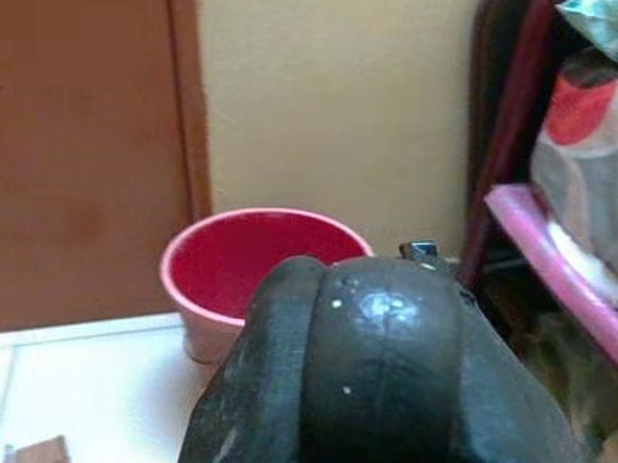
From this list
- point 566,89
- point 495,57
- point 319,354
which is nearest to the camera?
point 319,354

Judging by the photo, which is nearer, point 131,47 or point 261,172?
point 131,47

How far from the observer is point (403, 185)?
3.361 ft

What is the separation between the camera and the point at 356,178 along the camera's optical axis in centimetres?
99.7

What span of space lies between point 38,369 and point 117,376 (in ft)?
0.43

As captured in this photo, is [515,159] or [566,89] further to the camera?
[515,159]

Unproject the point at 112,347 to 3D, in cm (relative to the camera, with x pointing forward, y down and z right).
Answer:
(100.4, 19.7, -33.6)

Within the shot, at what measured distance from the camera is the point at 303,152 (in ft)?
3.13

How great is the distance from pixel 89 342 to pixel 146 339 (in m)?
0.10

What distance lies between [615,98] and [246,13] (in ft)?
1.61

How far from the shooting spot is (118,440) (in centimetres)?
87.5

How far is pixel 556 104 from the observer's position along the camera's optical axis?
2.550 ft

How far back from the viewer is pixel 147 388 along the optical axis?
0.94 metres

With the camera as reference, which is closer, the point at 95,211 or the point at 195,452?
the point at 195,452

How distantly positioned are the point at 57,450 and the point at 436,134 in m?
0.76

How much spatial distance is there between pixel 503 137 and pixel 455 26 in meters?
0.18

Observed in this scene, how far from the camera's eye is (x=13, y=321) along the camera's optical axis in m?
1.01

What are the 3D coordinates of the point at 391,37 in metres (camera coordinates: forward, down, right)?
(0.878, -0.289, 0.123)

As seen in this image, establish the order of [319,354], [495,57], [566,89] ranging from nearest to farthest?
[319,354], [566,89], [495,57]

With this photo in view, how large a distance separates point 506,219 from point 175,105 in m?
0.51

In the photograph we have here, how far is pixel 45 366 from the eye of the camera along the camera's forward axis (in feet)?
3.19

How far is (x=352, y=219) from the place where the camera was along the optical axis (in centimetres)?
104.3

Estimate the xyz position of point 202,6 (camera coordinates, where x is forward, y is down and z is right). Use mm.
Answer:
(812, -308, -146)
